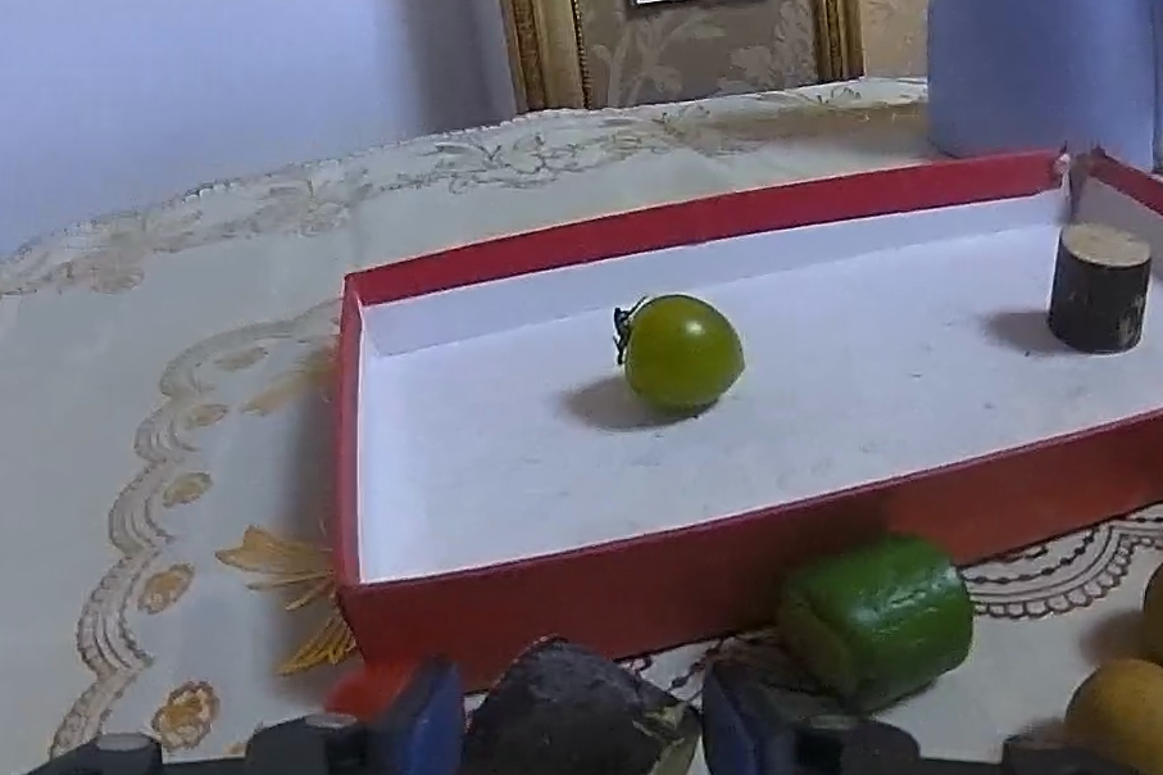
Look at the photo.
(1) Ignore everything else; how wide is the green tomato at (681, 352)? Round it.
Solution: 4 cm
(2) What distance separates the green tomato at (681, 352) from the red tray at (867, 522)? Round it.
Solution: 9 cm
